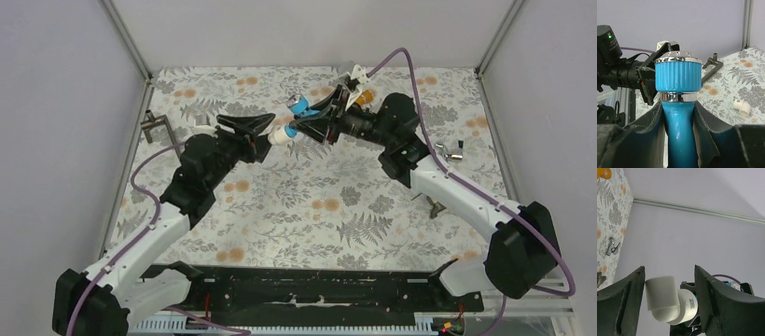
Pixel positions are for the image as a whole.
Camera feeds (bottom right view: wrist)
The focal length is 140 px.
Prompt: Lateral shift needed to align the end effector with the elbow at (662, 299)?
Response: left by 0.7 cm

